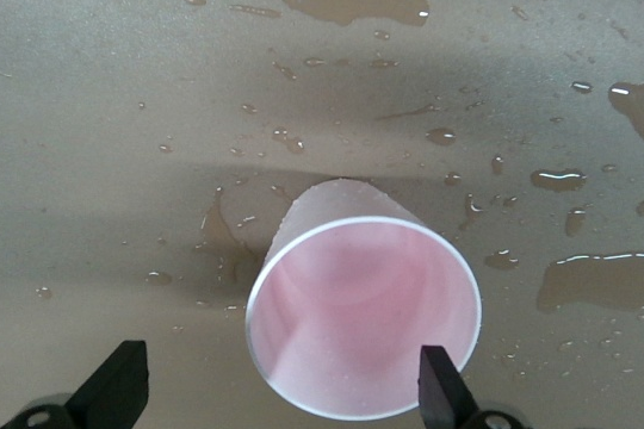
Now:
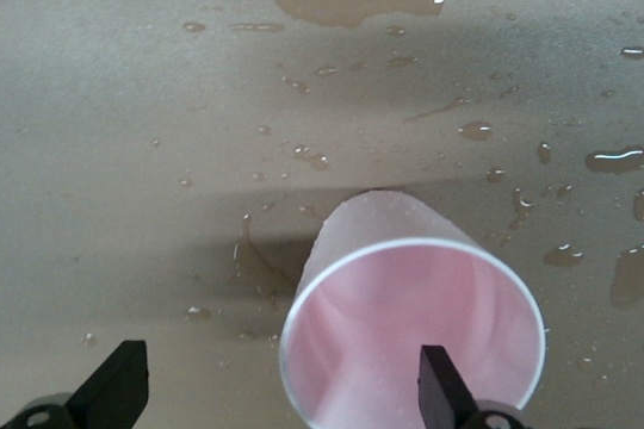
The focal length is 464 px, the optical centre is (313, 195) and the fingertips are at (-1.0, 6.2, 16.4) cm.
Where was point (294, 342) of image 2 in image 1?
[259, 303]
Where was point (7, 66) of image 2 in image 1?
[0, 8]
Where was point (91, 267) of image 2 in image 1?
[57, 220]
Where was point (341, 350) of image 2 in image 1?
[296, 320]
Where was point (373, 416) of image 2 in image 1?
[321, 379]
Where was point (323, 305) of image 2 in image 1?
[283, 279]
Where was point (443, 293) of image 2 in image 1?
[393, 280]
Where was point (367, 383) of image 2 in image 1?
[318, 351]
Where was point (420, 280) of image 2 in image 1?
[373, 267]
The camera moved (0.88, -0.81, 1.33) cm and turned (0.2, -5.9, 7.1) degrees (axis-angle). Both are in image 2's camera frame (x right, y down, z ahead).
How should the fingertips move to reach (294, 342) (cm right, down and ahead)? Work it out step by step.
In image 1: (259, 303)
Lens distortion: small
Corrected for the turn = (259, 303) rotated by (-0.2, 5.9, -7.1) degrees = (321, 307)
Shift in y = 307 - 342 = -35 px
Pixels from centre = 307 - 195 = 112 px
Depth = (focal length · move down - pixels from centre · move ahead) / shift = (464 · (-0.81) - 112 · 1.33) / (-35) = (-375.84 - 148.96) / (-35) = -524.8 / (-35) = 15.0 cm
Right of the camera = (x - centre x) · depth / focal length = (294 - 313) · 15.0 / 464 = -0.6 cm
Down from the camera = (y - centre y) · depth / focal length = (342 - 195) · 15.0 / 464 = 4.8 cm
From the fingertips = (right, down, depth) - fingertips = (-0.6, 4.8, 15.0) - (-1.0, 6.2, 16.4) = (0.4, -1.4, -1.4) cm
Between the fingers? maybe
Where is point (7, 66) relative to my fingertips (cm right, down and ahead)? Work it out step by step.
In image 1: (0, 8)
Lens distortion: small
Corrected for the turn = (0, 8) rotated by (-0.2, 5.9, -7.1) degrees = (47, 56)
Shift in x = 47 - 7 = 40 px
Pixels from centre = 47 - 313 = -266 px
Depth = (focal length · move right - pixels from centre · move ahead) / shift = (464 · 0.88 - (-266) · 1.33) / 40 = (408.32 - (-353.78)) / 40 = 762.1 / 40 = 19.1 cm
Right of the camera ≈ -12.8 cm
Down from the camera ≈ -5.4 cm
From the fingertips = (right, down, depth) - fingertips = (-12.8, -5.4, 19.1) - (-1.0, 6.2, 16.4) = (-11.8, -11.6, 2.7) cm
Between the fingers? no
